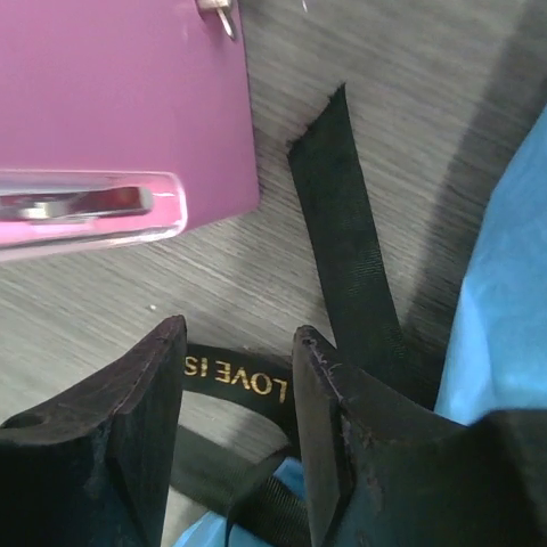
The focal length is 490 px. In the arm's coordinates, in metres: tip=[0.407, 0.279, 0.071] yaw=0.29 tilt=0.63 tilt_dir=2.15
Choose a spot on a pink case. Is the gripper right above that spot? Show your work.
Pink case: at (91, 88)
Spot straight below the gripper: (267, 278)
Error right in the picture ≈ -0.021 m
Error up in the picture ≈ 0.066 m
Picture right, in the arm's axes = (cos(yaw), sin(yaw)) = (cos(0.29), sin(0.29)) = (0.958, 0.286)
Picture up, in the arm's axes = (-sin(yaw), cos(yaw)) = (-0.286, 0.958)
Move = error right * picture right + error up * picture up = -0.021 * (0.958, 0.286) + 0.066 * (-0.286, 0.958) = (-0.039, 0.057) m
New position = tip + move = (0.407, 0.279) + (-0.039, 0.057) = (0.368, 0.336) m
Length of the move = sqrt((-0.039)^2 + 0.057^2) = 0.069 m
Lined up (within 0.02 m)? 0.069 >= 0.02, so no
